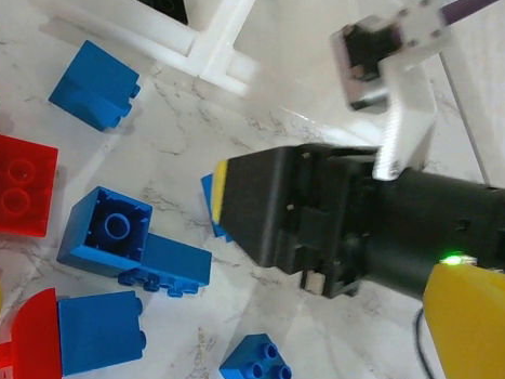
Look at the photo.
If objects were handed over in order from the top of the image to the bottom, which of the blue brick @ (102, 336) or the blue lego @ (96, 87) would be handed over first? the blue lego
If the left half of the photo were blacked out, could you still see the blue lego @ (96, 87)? no
